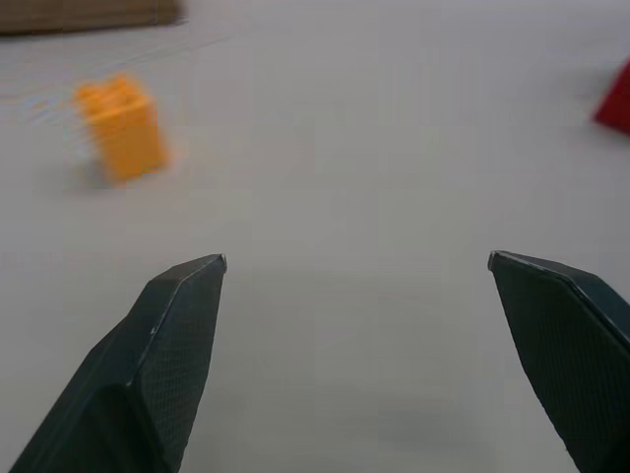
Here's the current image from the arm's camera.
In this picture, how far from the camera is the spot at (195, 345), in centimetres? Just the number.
7.6
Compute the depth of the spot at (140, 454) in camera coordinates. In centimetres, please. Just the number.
6.2
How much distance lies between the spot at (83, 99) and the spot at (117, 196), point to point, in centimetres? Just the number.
5.2
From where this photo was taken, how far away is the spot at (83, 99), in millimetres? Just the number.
190
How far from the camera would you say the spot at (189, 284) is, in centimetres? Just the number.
7.6
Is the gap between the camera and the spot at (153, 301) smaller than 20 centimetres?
Yes
